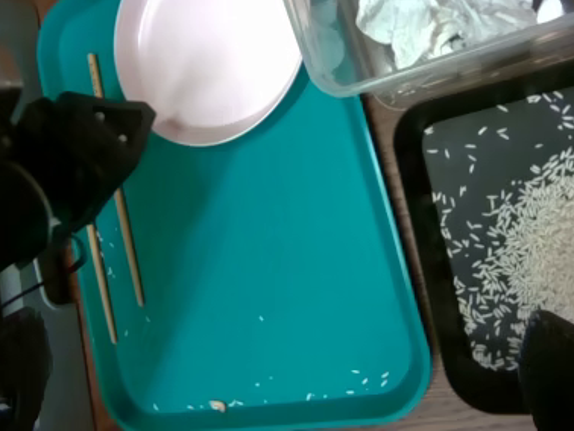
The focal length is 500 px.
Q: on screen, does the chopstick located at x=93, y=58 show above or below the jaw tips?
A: above
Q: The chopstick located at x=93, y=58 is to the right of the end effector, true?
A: no
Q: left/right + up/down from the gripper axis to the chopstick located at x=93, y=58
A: 18.3 cm to the left, 3.9 cm down
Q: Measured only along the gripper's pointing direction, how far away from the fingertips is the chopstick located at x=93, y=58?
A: approximately 39.1 cm
